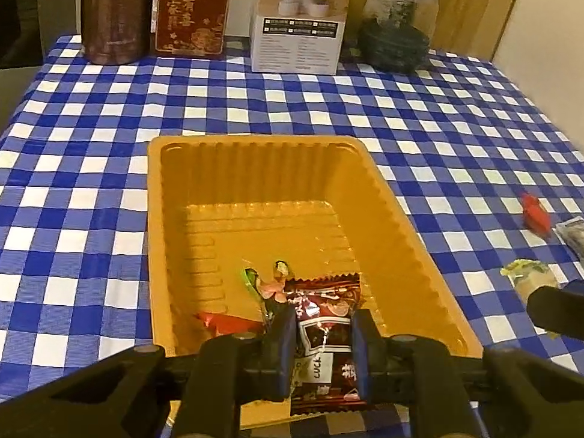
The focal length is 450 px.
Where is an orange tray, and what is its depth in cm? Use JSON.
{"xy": [233, 203], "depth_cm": 43.9}
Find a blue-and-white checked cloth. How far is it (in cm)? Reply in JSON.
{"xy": [42, 285], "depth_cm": 31.7}
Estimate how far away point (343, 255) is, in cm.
42.4
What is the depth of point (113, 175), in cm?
42.9
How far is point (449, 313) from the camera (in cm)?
31.5
